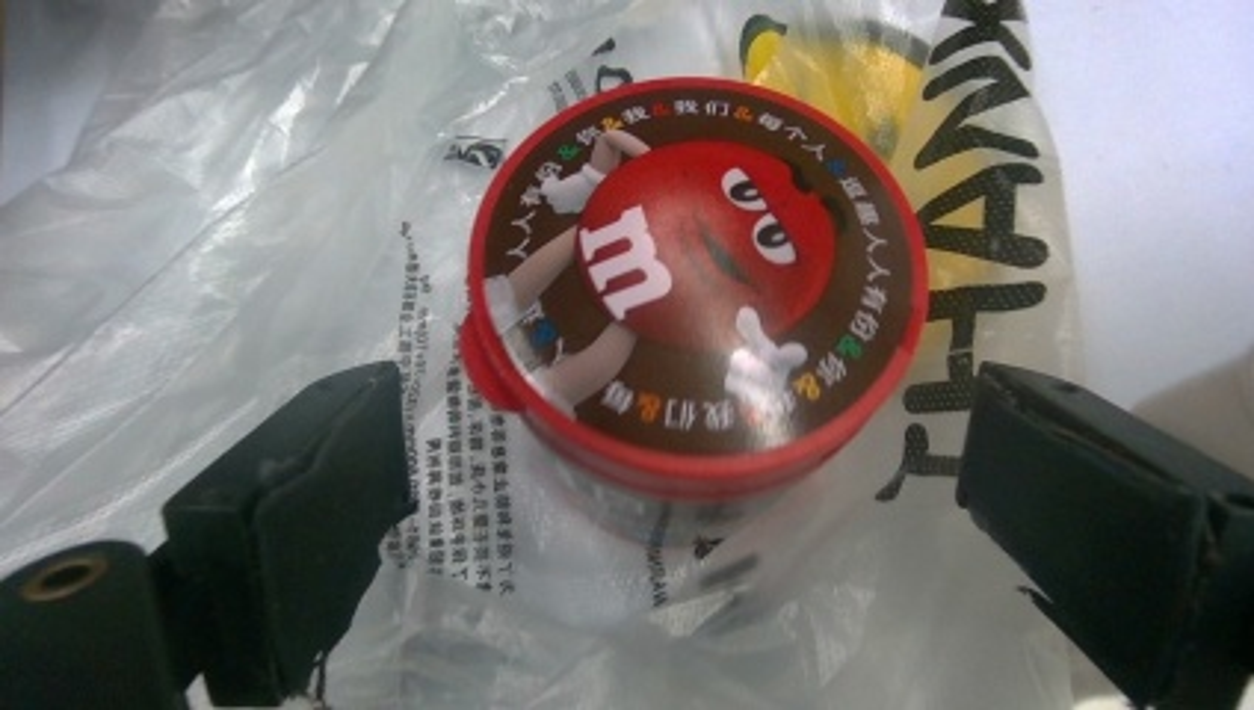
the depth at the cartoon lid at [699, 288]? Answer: 8 centimeters
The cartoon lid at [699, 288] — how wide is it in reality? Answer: 6 centimeters
